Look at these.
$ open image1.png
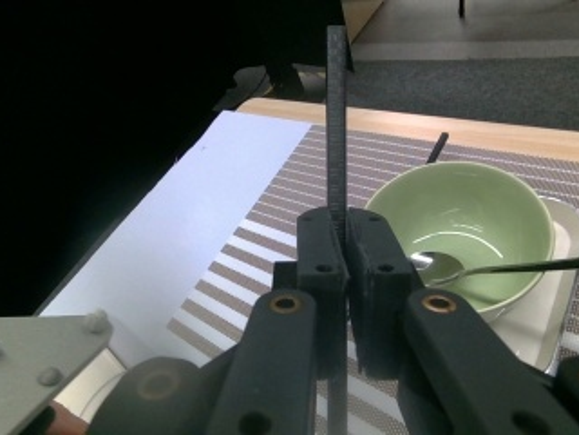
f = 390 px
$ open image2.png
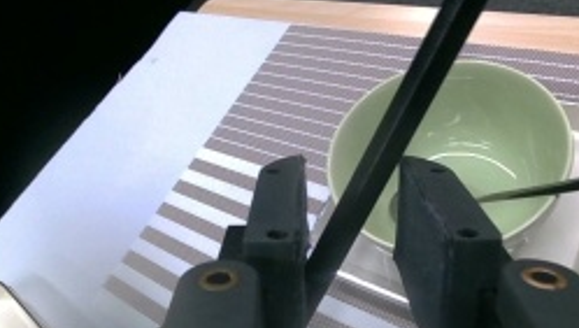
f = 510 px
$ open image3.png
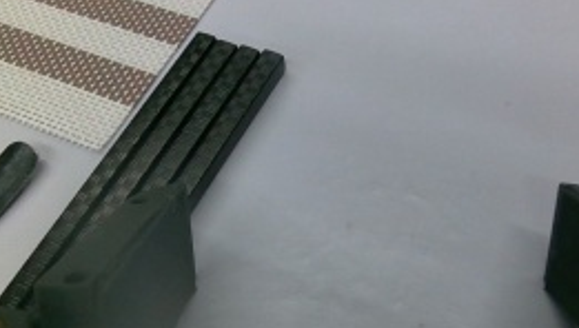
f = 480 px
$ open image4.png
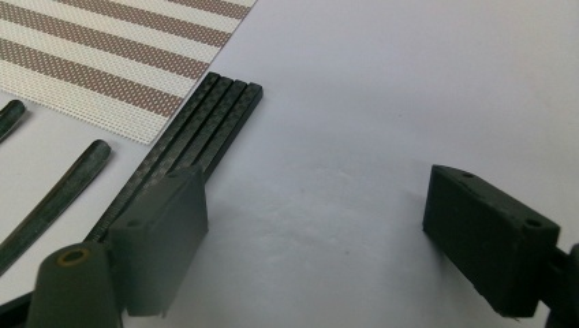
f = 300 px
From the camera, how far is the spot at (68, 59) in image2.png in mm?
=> Roughly 1300 mm
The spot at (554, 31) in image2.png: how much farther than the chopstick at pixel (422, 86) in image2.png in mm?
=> Roughly 298 mm
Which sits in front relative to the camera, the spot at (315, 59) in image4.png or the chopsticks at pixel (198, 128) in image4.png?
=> The chopsticks at pixel (198, 128) in image4.png
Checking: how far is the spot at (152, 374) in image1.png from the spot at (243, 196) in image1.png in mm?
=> Roughly 396 mm
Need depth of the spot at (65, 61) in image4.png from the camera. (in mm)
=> Roughly 140 mm
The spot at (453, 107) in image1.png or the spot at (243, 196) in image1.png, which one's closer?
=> The spot at (243, 196) in image1.png
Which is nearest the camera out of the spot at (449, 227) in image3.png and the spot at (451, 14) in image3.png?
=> The spot at (449, 227) in image3.png
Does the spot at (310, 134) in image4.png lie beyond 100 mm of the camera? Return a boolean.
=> True
